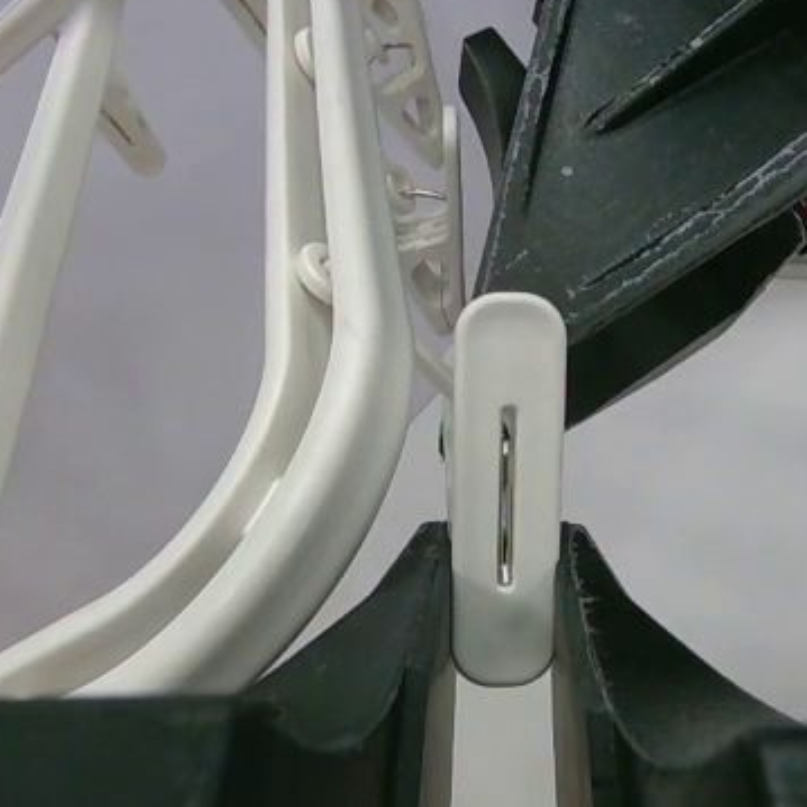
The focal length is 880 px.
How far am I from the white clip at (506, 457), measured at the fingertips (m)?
0.031 metres

